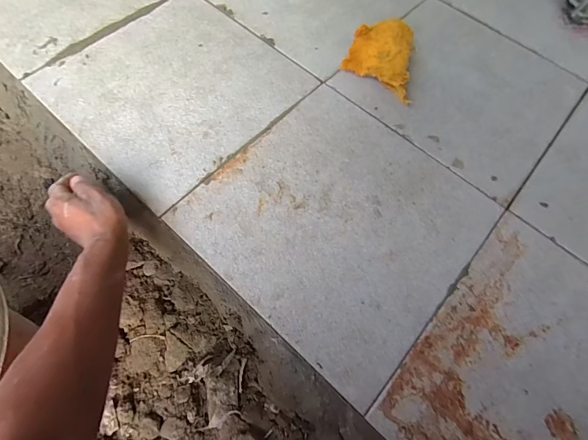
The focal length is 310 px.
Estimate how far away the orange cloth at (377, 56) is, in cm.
60.0
